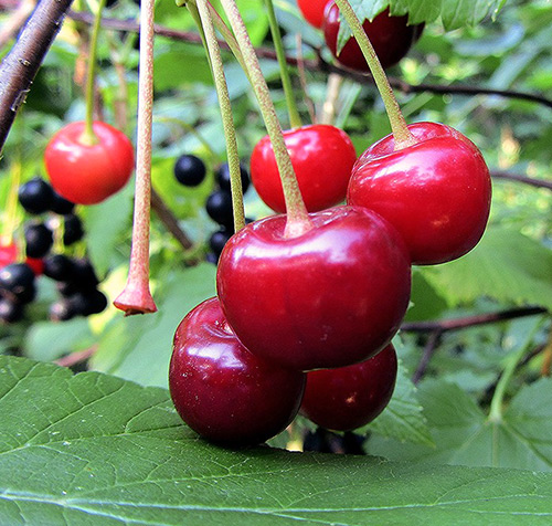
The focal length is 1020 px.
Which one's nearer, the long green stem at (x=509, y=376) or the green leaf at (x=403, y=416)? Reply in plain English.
Of the long green stem at (x=509, y=376) and the green leaf at (x=403, y=416), the one in front from the camera's view is the green leaf.
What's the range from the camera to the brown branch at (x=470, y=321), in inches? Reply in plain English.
The brown branch at (x=470, y=321) appears at a camera distance of 11.9 inches.
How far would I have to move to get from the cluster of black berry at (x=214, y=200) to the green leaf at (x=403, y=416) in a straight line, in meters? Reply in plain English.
A straight line from the cluster of black berry at (x=214, y=200) to the green leaf at (x=403, y=416) would be 0.104 meters long.
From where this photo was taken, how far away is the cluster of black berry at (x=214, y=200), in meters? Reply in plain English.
In camera coordinates, the cluster of black berry at (x=214, y=200) has a depth of 0.296 meters.
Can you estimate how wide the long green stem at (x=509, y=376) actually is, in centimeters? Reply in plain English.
The breadth of the long green stem at (x=509, y=376) is about 0.3 centimeters.
